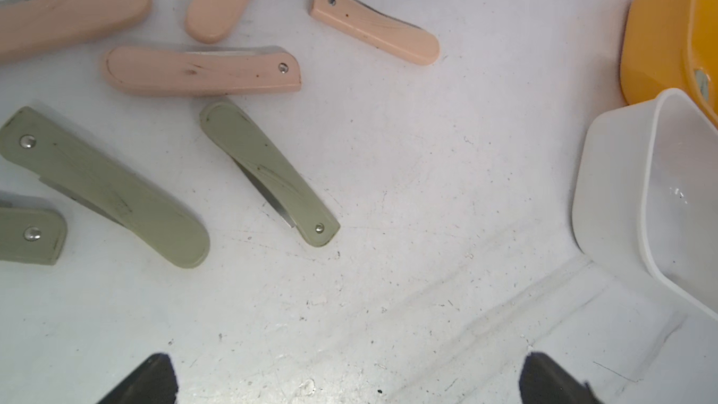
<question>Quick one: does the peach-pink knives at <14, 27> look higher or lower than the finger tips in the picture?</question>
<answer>Higher</answer>
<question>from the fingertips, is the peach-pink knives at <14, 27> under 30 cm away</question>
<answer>Yes</answer>
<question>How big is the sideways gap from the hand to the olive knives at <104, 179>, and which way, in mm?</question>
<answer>Left 108 mm</answer>
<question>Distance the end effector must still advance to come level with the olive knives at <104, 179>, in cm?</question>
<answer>8.2 cm</answer>
